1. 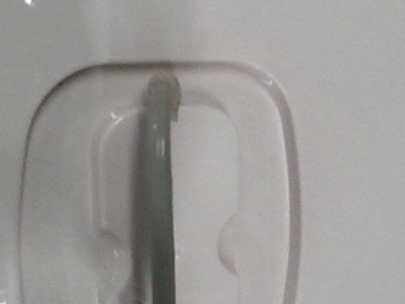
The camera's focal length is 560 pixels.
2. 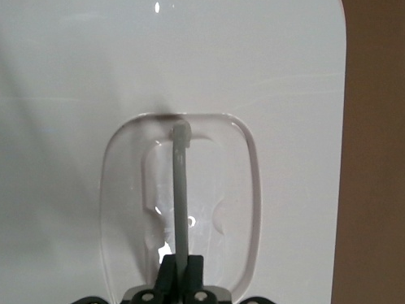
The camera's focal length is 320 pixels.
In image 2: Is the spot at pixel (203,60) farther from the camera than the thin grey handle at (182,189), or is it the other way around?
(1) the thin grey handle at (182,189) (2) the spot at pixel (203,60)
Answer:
2
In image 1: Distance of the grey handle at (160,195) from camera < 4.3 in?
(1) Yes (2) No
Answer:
2
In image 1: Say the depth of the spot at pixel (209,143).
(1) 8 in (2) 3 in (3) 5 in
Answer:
1
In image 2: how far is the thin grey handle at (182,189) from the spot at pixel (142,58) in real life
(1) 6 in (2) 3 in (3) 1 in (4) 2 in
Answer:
2
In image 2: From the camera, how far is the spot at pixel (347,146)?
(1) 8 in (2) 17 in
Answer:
2
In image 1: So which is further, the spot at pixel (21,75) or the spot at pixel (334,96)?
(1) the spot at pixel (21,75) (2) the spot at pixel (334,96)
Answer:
2
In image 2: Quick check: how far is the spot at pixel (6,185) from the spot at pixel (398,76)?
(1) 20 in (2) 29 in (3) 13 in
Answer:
1
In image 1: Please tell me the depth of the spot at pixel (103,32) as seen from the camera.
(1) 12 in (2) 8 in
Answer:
2
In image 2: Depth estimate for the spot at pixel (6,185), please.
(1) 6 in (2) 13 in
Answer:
1
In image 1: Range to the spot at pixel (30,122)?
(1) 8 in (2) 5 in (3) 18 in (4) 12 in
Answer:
1
